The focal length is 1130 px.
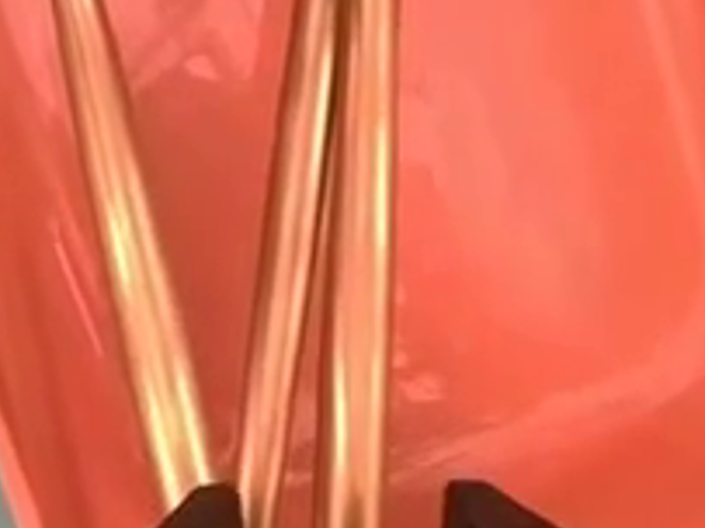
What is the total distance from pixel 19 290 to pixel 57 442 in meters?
0.03

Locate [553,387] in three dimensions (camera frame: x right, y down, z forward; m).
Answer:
(0.034, 0.022, 0.199)

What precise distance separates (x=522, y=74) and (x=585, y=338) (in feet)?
0.15

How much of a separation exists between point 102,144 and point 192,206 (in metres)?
0.03

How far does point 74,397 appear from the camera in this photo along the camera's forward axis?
0.18m

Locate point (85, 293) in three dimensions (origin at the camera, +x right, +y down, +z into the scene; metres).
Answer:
(-0.044, 0.005, 0.182)

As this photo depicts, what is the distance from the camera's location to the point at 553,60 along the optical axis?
0.20 meters

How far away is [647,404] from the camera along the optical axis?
0.653 feet

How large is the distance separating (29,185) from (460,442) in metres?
0.08

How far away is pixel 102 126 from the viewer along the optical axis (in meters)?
0.15

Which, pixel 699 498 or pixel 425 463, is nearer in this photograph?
pixel 699 498

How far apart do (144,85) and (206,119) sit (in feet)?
0.04

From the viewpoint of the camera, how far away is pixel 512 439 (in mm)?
197

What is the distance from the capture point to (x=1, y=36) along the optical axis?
178 mm

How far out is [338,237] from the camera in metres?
0.14

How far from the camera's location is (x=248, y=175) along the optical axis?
0.606ft

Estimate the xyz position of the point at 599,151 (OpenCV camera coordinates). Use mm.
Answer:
(41, -19, 198)

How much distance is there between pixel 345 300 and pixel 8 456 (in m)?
0.05

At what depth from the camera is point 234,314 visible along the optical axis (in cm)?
18.3
